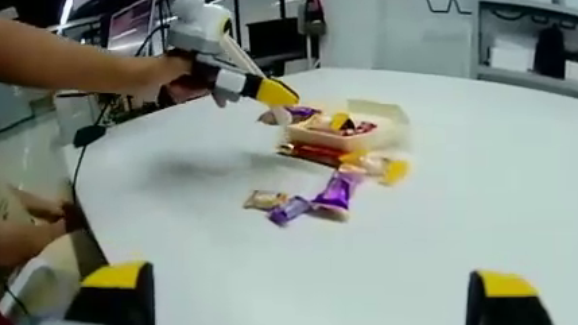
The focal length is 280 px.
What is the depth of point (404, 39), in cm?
246.4
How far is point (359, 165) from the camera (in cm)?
32.8
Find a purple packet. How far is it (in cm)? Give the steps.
Location: (298, 205)
Edges: (272, 220), (306, 200)
Size in pixels = √((306 - 272)² + (220 - 200)²) = 39 px
Actual size ≈ 3.8 cm
Distance from the camera = focal length · actual size / size in pixels = 280 · 3.8 / 39 = 27.3 cm
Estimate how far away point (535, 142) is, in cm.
37.7
